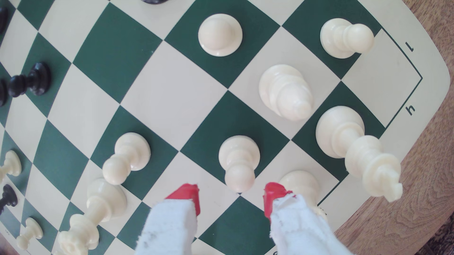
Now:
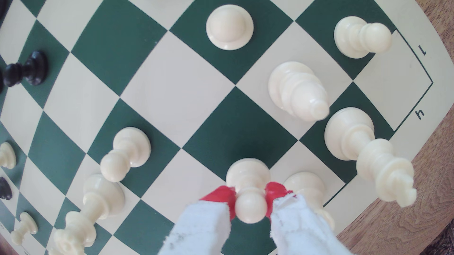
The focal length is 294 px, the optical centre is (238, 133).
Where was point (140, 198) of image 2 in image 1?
[142, 200]
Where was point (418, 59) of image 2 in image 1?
[405, 56]
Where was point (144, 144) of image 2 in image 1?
[144, 148]
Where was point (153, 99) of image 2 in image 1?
[151, 105]
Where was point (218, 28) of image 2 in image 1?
[207, 38]
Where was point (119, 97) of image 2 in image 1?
[119, 104]
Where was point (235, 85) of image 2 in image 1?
[227, 89]
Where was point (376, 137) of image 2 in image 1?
[365, 133]
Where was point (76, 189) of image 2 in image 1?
[80, 193]
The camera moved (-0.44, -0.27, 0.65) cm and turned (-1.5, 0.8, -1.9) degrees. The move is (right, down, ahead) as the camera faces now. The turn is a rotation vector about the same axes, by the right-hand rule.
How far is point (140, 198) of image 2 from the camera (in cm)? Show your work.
In image 1: (142, 200)
Lens distortion: too large to triangulate
Estimated depth ≈ 13.8 cm
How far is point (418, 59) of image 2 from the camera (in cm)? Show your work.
In image 1: (405, 56)
Lens distortion: too large to triangulate
Estimated depth ≈ 11.4 cm
